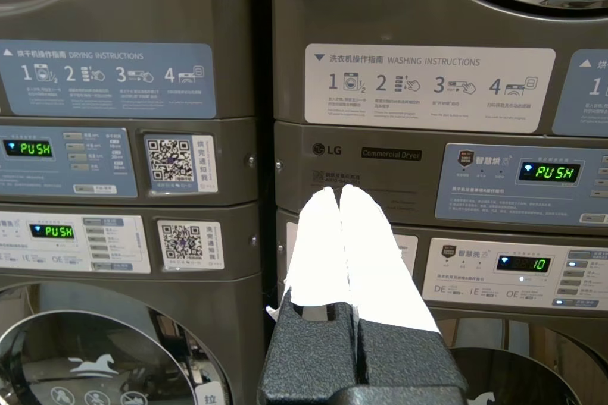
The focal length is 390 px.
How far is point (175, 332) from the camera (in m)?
0.697
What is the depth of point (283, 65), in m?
0.494
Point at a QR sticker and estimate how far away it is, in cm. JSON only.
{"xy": [189, 238], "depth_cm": 61.4}
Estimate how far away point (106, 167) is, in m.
0.564
